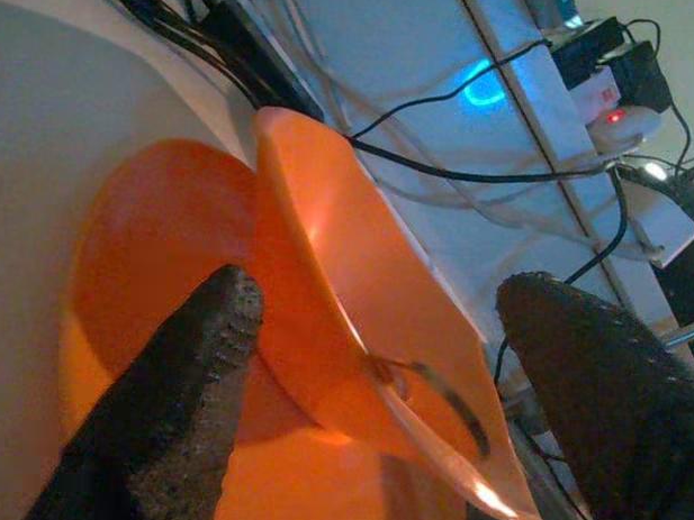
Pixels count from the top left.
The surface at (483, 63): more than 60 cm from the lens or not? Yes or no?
No.
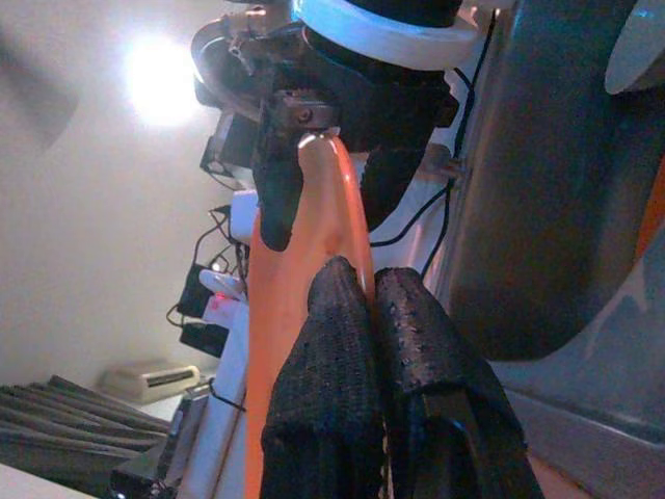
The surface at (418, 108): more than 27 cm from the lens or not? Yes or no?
No.
